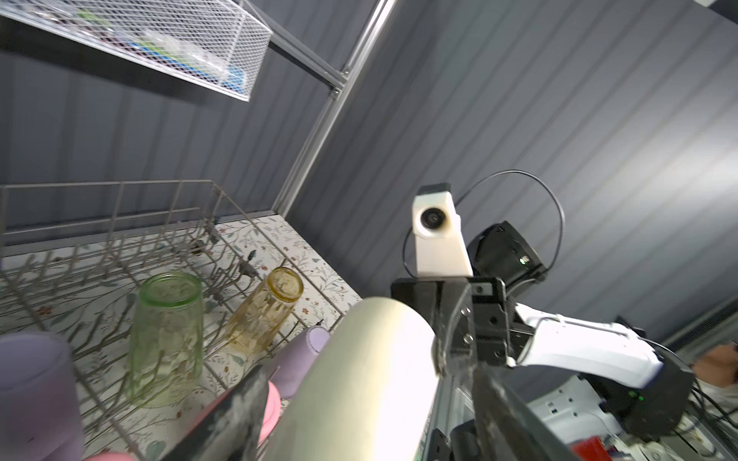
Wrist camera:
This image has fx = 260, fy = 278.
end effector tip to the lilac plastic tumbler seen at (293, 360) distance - 34.9cm
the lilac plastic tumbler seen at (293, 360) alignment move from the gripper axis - 11.5cm to the left, 25.8cm down
